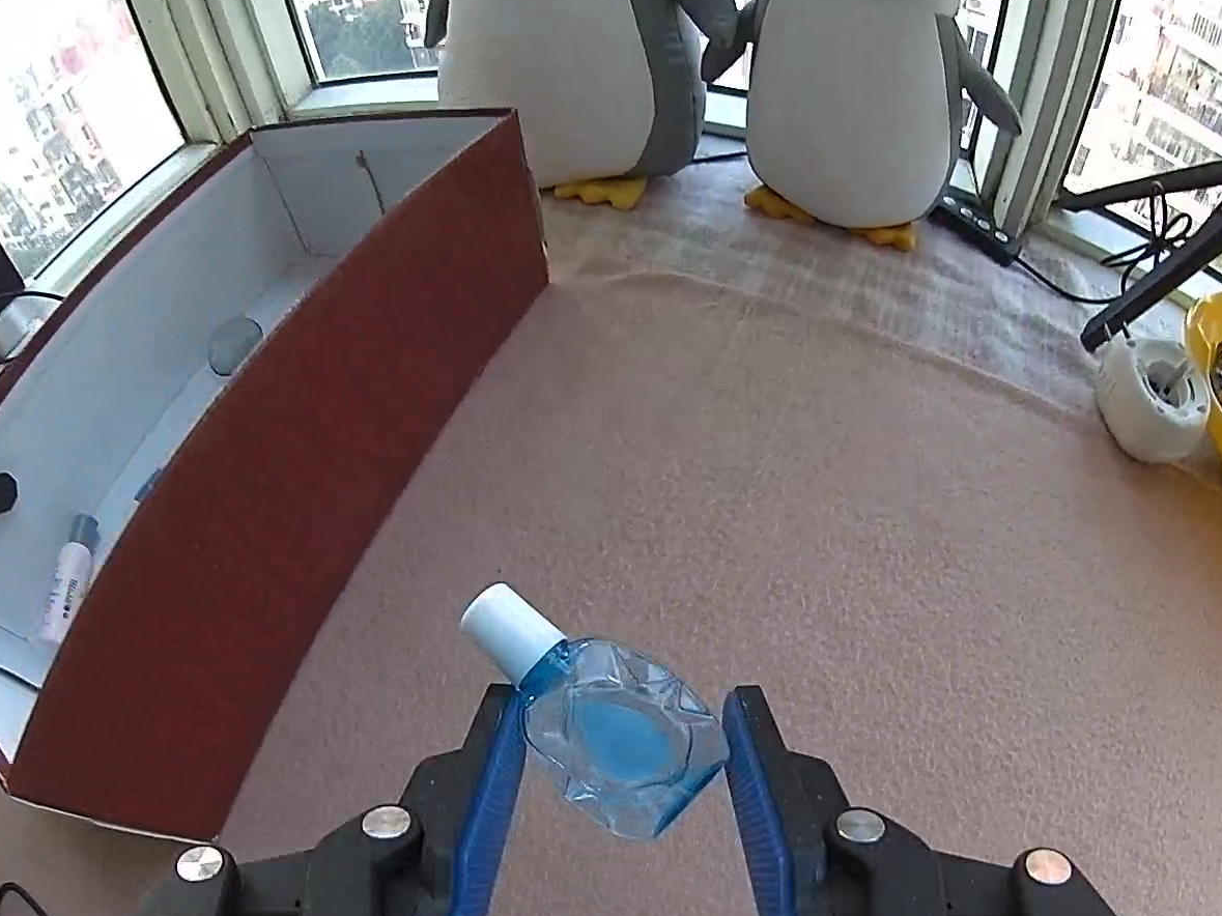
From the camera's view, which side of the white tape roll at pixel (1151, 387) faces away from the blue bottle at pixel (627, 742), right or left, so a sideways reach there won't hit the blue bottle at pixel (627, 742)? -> right
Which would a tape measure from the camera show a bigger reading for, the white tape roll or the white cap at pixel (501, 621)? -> the white tape roll
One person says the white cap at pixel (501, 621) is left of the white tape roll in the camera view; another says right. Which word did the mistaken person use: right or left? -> right
